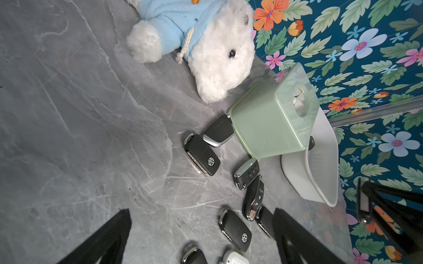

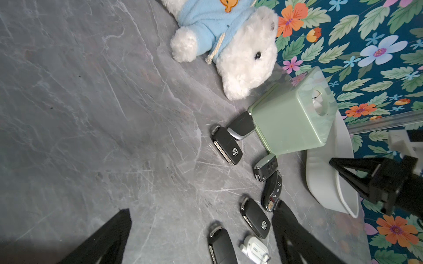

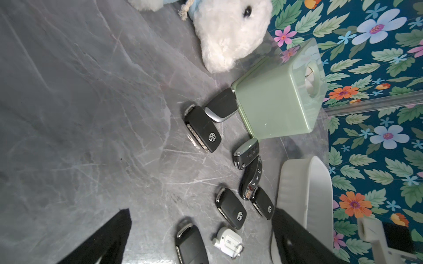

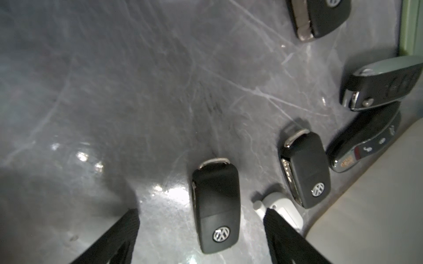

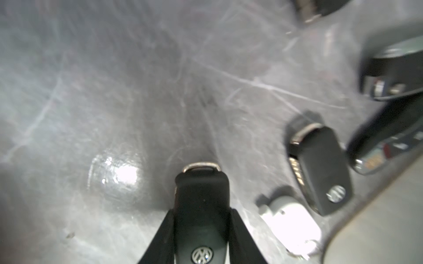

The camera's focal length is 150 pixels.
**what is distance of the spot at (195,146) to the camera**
About 95 millimetres.

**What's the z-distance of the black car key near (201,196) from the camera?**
Looks like 78 millimetres.

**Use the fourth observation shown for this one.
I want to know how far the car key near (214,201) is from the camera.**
99 millimetres or so.

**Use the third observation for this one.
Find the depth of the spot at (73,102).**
That's 134 millimetres.

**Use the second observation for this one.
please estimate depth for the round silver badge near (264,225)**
Its depth is about 249 millimetres.

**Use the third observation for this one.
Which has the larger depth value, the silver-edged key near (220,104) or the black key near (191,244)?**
The silver-edged key is more distant.

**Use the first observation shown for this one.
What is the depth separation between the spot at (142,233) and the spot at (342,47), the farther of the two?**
237 millimetres more distance.

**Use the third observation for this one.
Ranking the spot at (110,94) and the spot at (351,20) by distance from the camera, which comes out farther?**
The spot at (351,20) is further.

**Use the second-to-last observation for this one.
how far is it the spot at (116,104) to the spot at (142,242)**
Best guess: 93 millimetres.

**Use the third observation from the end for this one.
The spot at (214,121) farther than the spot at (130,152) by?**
70 millimetres behind.

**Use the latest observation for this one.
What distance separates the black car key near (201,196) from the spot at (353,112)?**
Roughly 131 millimetres.

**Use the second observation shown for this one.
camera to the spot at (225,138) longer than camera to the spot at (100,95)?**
yes

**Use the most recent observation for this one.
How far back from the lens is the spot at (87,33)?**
About 73 millimetres from the camera.

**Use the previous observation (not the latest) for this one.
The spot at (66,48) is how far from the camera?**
Somewhere near 71 millimetres.

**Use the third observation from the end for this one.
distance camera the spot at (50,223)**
Somewhere near 118 millimetres.

